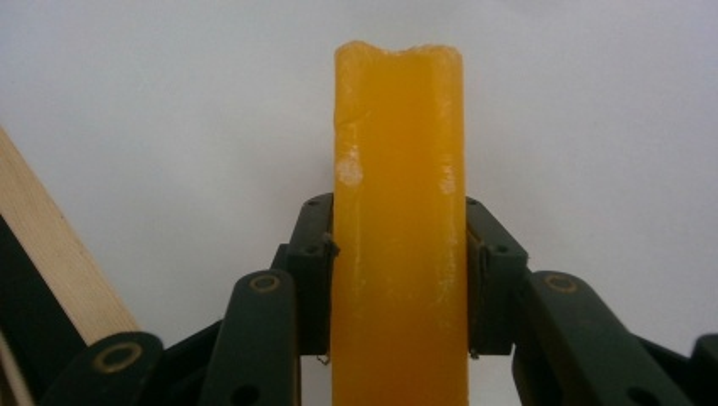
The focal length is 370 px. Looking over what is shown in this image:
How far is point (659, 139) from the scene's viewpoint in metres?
0.187

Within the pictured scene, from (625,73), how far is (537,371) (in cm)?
19.6

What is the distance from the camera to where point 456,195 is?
0.278ft

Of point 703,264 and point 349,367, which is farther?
point 703,264

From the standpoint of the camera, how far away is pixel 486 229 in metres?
0.085

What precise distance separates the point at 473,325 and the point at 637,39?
0.678ft

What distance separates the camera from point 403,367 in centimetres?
8.1

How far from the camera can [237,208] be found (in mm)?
176

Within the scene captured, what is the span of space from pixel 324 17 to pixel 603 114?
15.4 centimetres

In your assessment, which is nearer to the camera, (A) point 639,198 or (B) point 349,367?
(B) point 349,367

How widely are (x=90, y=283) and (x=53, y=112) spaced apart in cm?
8.7

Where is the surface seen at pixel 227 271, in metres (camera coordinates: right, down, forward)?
(-0.061, 0.032, 0.170)

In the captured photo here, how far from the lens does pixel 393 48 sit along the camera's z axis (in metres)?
0.192

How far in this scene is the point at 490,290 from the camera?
77 mm

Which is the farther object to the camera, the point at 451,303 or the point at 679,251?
the point at 679,251

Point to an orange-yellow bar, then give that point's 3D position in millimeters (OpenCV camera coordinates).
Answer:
(398, 144), at (9, -14, 86)

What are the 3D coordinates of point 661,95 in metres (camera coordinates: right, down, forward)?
(0.159, -0.056, 0.192)

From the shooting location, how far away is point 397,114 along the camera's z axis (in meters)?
0.087
